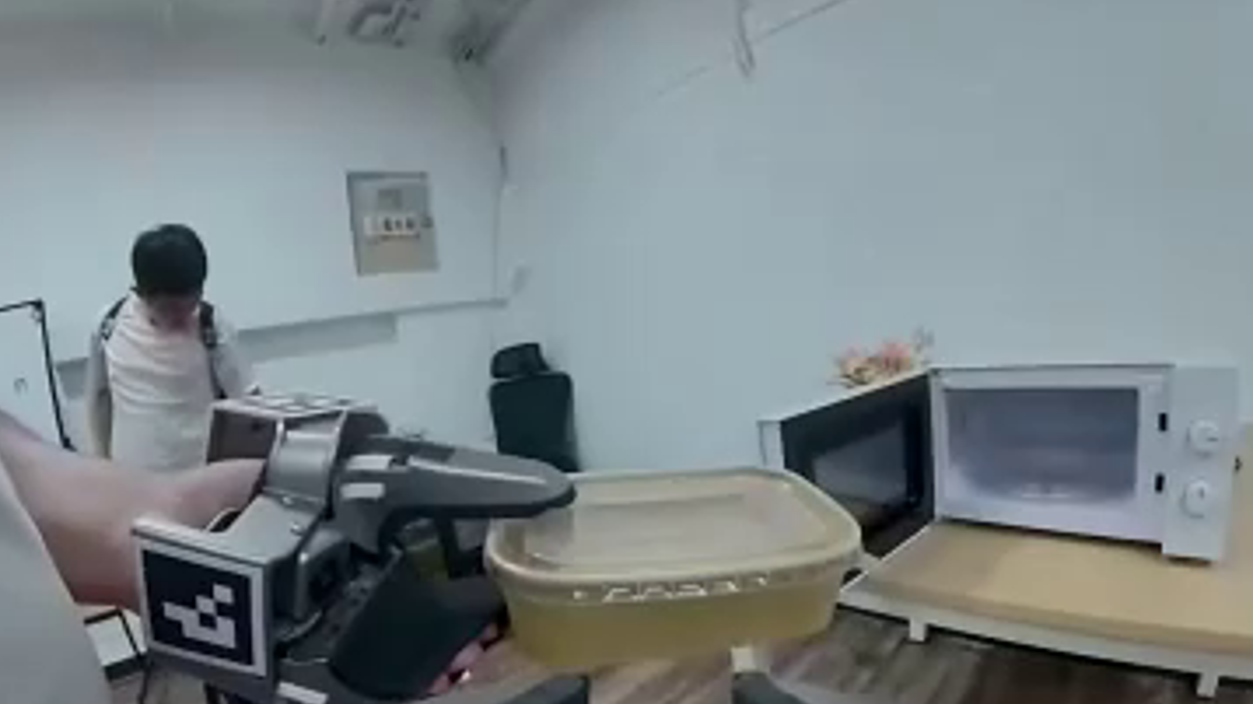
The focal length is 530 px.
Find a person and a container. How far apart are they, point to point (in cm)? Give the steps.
Person: at (169, 337), depth ≈ 101.4 cm
Container: at (666, 555), depth ≈ 21.9 cm
Gap across the image ≈ 121.5 cm
Depth gap = 101.4 − 21.9 = 79.5 cm
Distance = √(gap across the image² + depth gap²) = √(121.5² + 79.5²) = 145.2 cm
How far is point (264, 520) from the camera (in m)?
0.17
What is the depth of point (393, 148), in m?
2.53
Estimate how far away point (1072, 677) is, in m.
1.17
